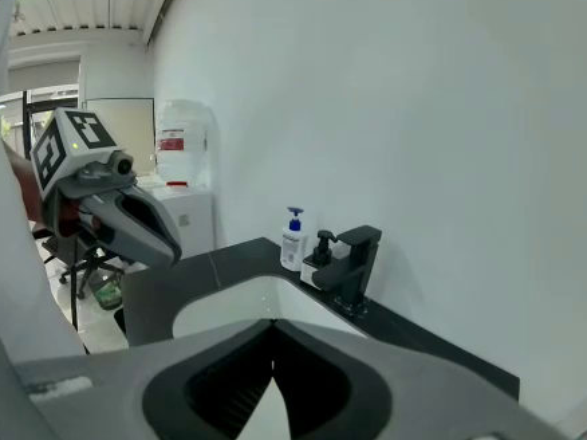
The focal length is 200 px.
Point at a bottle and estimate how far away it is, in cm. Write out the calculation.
Pixel: (294, 238)
Edges: (291, 269), (297, 208)
Span in the image = √((297 − 291)² + (269 − 208)²) = 61 px
Real span ≈ 16.4 cm
Depth = focal length × real span / span in the image = 200 × 16.4 / 61 = 53.8 cm
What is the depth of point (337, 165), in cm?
45.2
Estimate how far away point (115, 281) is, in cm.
119.2
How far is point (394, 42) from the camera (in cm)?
28.6
